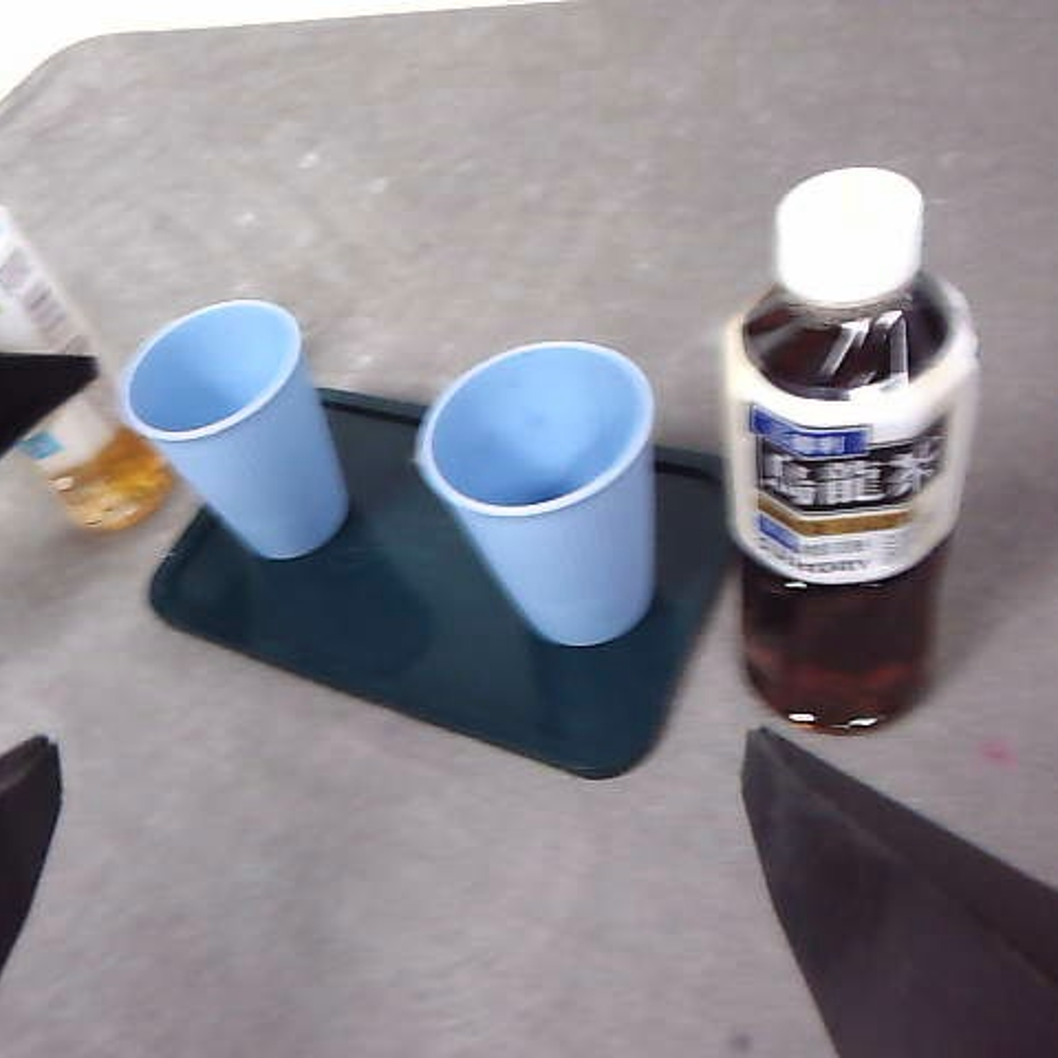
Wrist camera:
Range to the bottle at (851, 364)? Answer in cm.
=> about 24.1 cm
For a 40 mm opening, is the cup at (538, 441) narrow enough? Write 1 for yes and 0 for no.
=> 0
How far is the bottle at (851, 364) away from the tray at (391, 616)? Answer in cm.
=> about 25.3 cm
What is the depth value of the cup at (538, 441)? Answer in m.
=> about 0.408 m
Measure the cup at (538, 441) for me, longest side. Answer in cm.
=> about 11.5 cm
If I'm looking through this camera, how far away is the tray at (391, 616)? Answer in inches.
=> about 17.8 in
